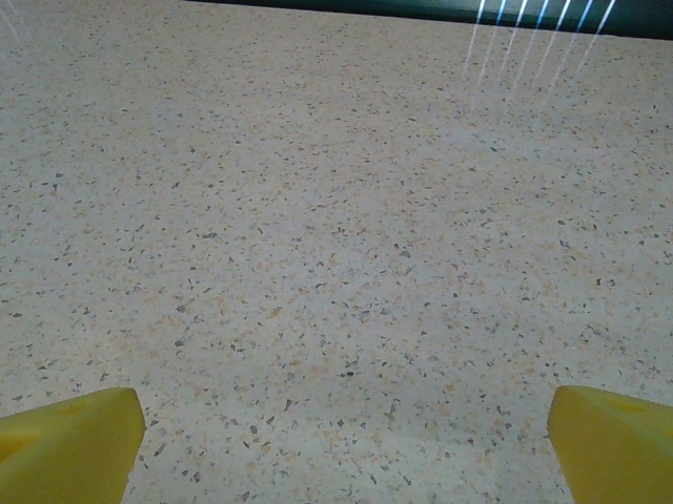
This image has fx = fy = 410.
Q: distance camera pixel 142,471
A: ~146 mm.
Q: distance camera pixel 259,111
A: ~282 mm.
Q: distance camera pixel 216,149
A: ~257 mm.
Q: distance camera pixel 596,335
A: ~182 mm.
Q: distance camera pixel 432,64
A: ~326 mm.
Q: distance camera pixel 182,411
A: ~160 mm.
